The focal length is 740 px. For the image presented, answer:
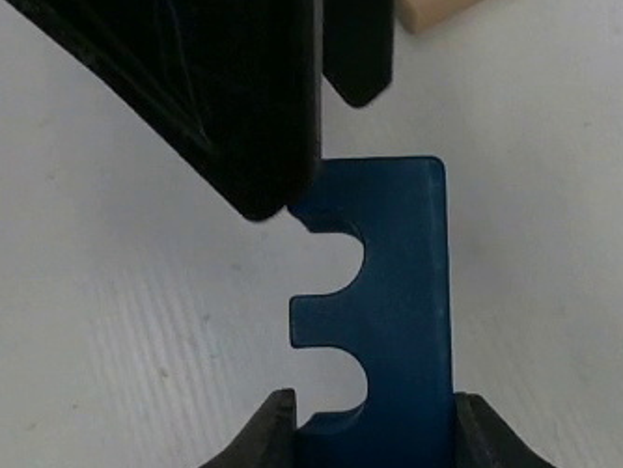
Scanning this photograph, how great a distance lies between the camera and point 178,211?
277mm

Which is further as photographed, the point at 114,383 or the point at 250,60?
the point at 114,383

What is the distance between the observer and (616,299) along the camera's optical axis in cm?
24.0

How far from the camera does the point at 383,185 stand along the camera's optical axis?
0.467ft

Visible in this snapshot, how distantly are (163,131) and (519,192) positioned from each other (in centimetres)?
17.9

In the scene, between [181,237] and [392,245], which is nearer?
[392,245]

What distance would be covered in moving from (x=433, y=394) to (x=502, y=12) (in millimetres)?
210

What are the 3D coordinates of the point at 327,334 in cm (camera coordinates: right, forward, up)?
(0.3, 14.2, -2.0)

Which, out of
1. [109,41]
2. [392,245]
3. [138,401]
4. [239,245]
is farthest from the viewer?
[239,245]

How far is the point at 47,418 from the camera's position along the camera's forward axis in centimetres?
24.9

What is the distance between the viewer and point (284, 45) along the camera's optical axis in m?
0.106

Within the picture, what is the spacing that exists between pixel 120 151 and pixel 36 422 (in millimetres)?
105

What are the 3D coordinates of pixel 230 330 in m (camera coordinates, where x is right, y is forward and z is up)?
(-0.027, 0.253, -0.033)

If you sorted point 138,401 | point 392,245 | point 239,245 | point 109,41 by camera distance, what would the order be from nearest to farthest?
point 109,41
point 392,245
point 138,401
point 239,245

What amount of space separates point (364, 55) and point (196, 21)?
0.341ft

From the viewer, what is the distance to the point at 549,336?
0.238 meters

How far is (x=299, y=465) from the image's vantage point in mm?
137

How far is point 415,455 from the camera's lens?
134 mm

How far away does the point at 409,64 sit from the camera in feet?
0.959

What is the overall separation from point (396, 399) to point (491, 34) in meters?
0.201

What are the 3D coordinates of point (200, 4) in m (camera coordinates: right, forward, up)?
(-0.015, 0.105, 0.031)

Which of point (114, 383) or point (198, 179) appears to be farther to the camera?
point (198, 179)

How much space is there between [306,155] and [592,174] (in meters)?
0.181
